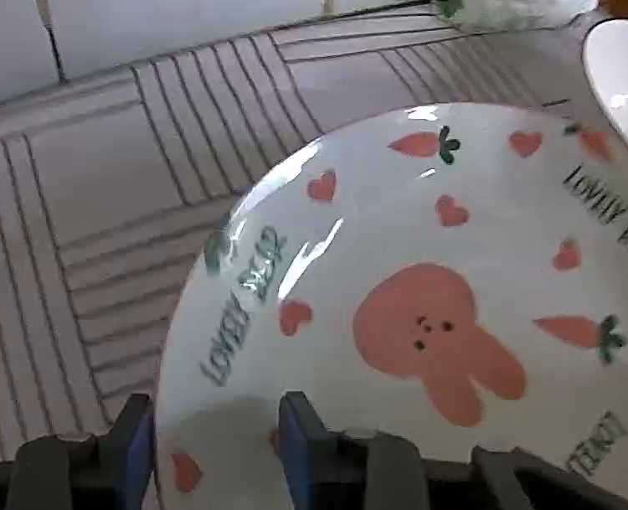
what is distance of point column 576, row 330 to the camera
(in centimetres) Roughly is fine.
20 centimetres

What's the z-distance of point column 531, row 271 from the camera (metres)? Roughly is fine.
0.21 metres

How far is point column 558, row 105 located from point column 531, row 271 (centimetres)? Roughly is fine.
16 centimetres

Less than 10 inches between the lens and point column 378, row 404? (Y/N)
Y

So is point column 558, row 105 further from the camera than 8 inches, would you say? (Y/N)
Y

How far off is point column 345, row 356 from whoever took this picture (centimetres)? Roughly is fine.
18 centimetres

